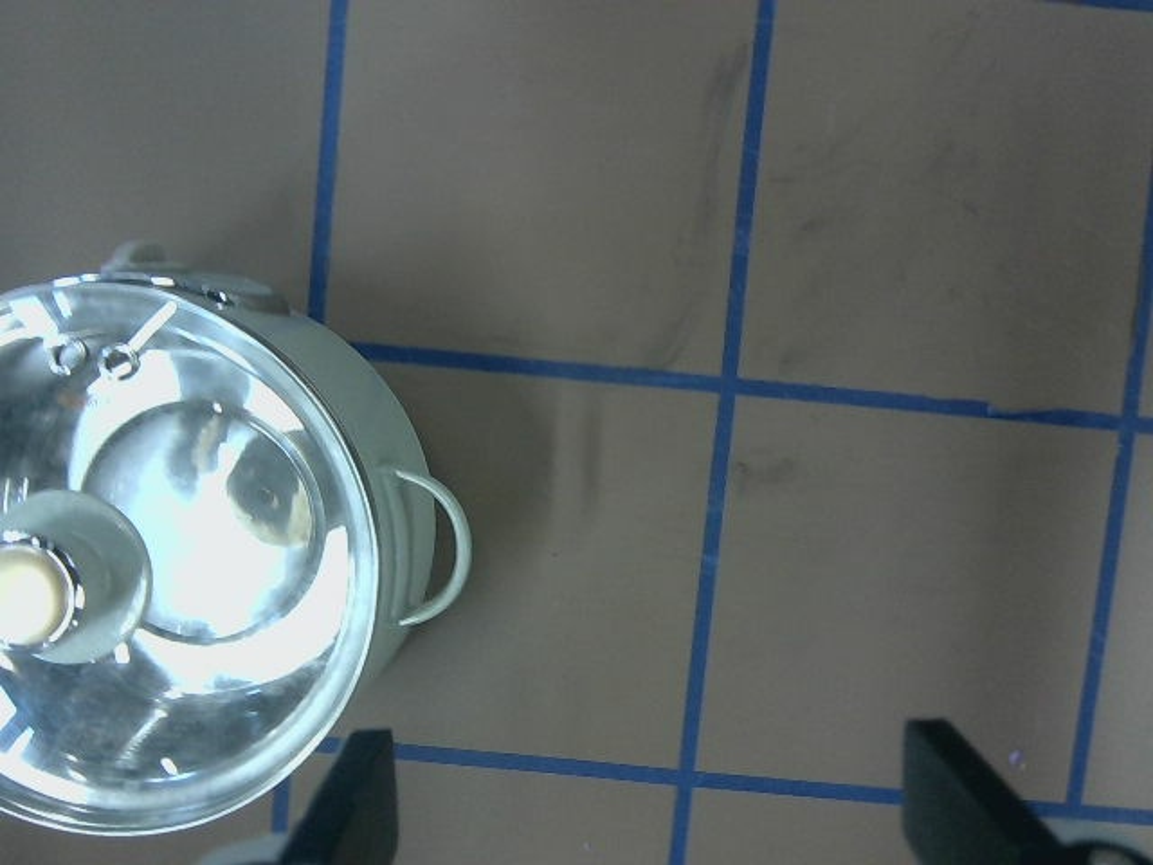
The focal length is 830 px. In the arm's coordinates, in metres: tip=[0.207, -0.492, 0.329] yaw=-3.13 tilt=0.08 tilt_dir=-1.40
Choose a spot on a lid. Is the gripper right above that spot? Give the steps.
Lid: pixel (186, 509)
Spot straight below the gripper: (610, 521)
Error right in the image ≈ -0.218 m
Error up in the image ≈ 0.019 m
Image right, in the arm's axes = (cos(yaw), sin(yaw)) = (cos(-3.13), sin(-3.13)) = (-1.000, -0.012)
Image up, in the arm's axes = (-sin(yaw), cos(yaw)) = (0.012, -1.000)
Move = error right × image right + error up × image up = -0.218 × (-1.000, -0.012) + 0.019 × (0.012, -1.000) = (0.218, -0.016) m
Target = tip + move = (0.207, -0.492) + (0.218, -0.016) = (0.425, -0.508) m
Distance to move = √(0.218² + (-0.016)²) = 0.219 m
Lined up (within 0.02 m)? 0.219 ≥ 0.02, so no
